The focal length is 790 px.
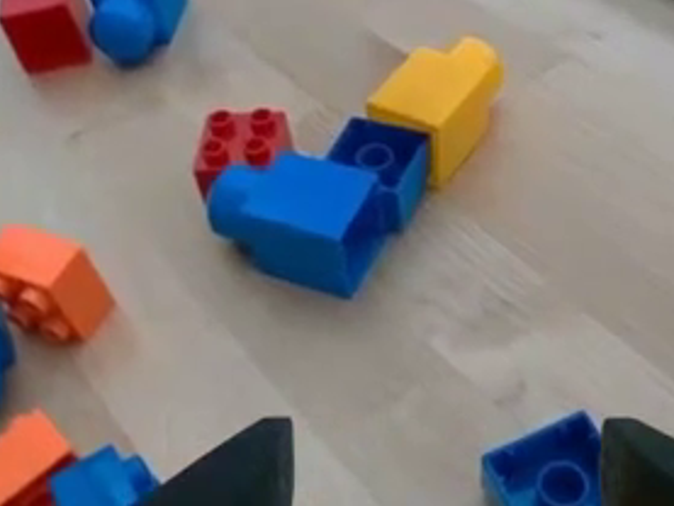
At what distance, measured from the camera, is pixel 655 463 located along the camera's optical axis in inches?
3.35

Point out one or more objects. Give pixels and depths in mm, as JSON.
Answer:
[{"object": "blue square block", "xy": [543, 487], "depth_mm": 201}]

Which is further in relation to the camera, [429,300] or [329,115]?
[329,115]

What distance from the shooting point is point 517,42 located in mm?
352

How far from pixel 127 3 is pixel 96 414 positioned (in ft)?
0.63

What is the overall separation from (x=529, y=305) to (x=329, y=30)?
179mm

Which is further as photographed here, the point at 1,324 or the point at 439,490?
the point at 1,324

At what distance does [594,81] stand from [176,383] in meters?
0.21

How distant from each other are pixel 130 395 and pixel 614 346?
0.516 ft

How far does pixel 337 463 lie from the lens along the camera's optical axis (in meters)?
0.23

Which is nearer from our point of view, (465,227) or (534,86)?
(465,227)

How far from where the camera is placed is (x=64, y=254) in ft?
0.86

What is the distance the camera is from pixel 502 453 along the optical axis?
0.20 m

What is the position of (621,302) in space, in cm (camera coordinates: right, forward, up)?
(9.4, 25.7, -1.7)

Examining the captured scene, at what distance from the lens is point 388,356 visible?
0.839 ft

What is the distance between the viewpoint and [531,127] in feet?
1.04

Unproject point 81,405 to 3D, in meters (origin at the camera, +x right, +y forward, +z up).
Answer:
(-0.083, 0.259, -0.050)

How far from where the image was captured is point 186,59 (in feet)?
1.23
